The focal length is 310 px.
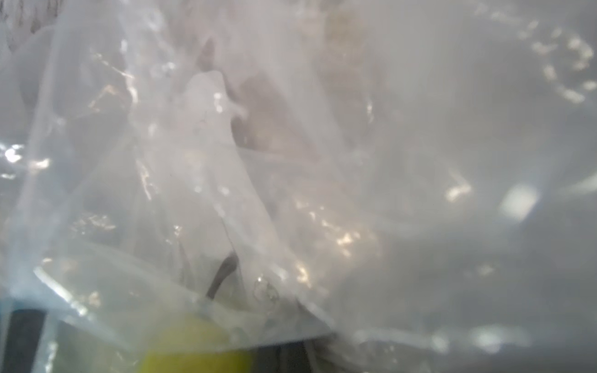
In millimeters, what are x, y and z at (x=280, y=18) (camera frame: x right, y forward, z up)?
(-5, 73, 39)

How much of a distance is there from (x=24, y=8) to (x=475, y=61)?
0.851 ft

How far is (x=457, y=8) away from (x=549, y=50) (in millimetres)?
16

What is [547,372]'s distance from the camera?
0.205 feet

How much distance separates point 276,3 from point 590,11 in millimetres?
59

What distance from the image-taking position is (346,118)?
70 millimetres

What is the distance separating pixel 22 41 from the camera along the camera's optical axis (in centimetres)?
19.5

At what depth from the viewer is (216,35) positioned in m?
0.083

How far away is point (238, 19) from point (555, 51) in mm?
68

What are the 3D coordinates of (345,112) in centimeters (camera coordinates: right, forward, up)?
(1.1, 7.0, 1.6)

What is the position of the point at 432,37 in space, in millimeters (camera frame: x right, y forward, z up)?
(25, 58, 27)

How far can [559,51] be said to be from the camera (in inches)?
1.97

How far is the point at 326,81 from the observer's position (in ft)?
0.233

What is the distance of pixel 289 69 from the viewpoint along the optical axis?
0.075 m

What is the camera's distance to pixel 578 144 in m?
0.052

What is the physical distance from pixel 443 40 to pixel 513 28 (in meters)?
0.011

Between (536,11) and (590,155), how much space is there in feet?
0.076

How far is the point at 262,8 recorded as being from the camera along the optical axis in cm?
7.5
